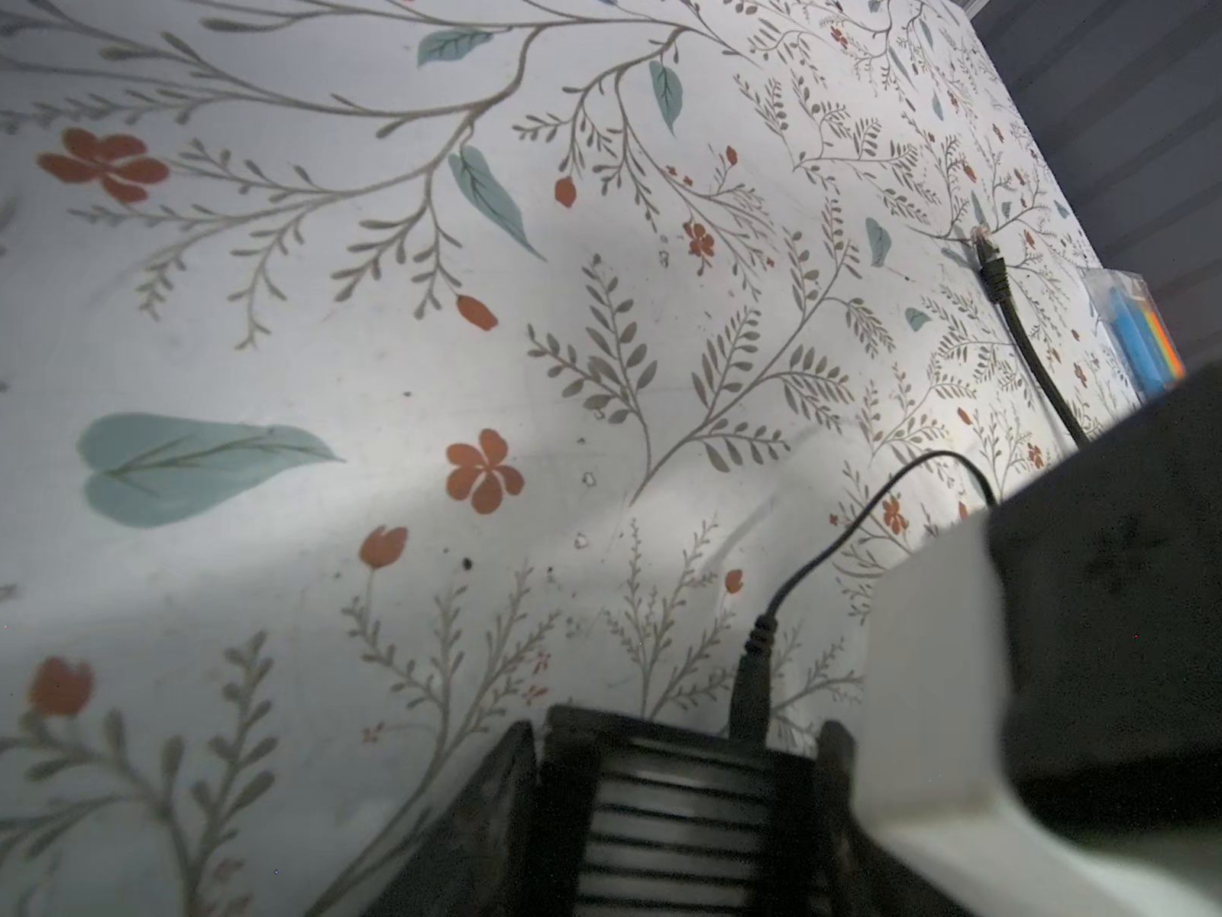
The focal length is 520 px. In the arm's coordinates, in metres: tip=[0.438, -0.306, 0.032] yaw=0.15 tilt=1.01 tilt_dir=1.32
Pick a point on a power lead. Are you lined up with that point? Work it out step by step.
Power lead: at (754, 675)
Spot straight below the gripper: (673, 756)
Offset right in the picture ≈ 0.025 m
Offset up in the picture ≈ 0.013 m
Picture right, in the arm's axes = (cos(yaw), sin(yaw)) = (cos(0.15), sin(0.15)) = (0.989, 0.149)
Picture up, in the arm's axes = (-sin(yaw), cos(yaw)) = (-0.149, 0.989)
Move = offset right * picture right + offset up * picture up = 0.025 * (0.989, 0.149) + 0.013 * (-0.149, 0.989) = (0.023, 0.017) m
Goal = tip + move = (0.438, -0.306) + (0.023, 0.017) = (0.461, -0.289) m
Length of the move = sqrt(0.023^2 + 0.017^2) = 0.029 m
Lined up (within 0.02 m)? 0.029 >= 0.02, so no
